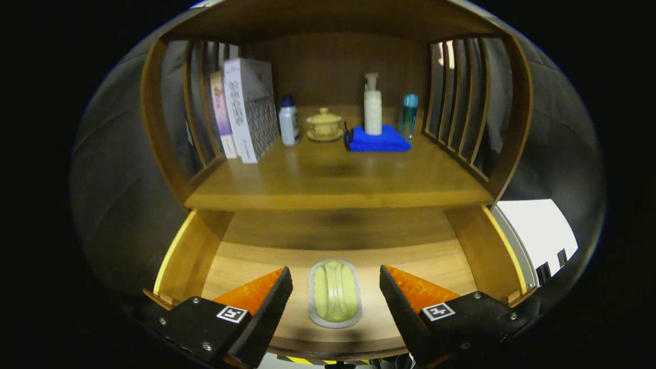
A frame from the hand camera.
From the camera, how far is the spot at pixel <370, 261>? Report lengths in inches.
about 10.7 inches
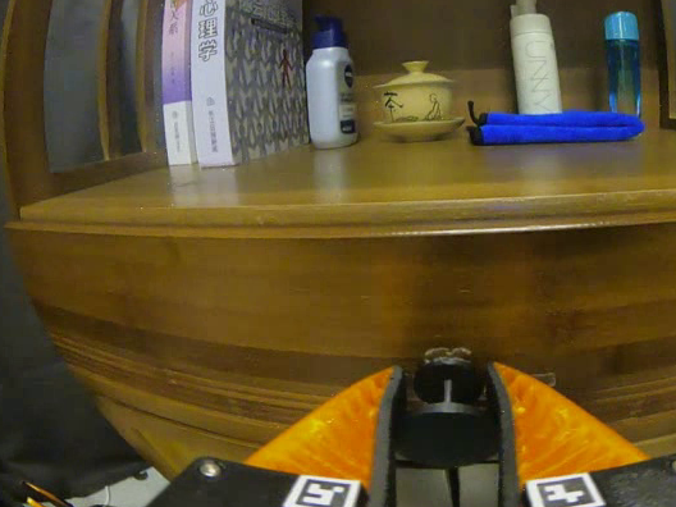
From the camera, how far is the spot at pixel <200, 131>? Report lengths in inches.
about 12.2 inches
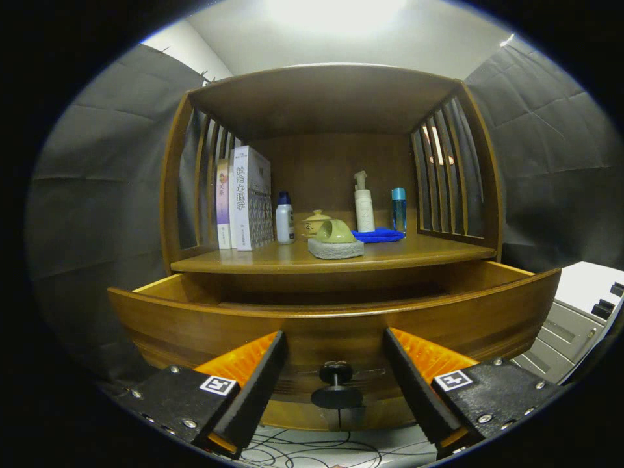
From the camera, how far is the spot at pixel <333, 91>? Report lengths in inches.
about 13.4 inches
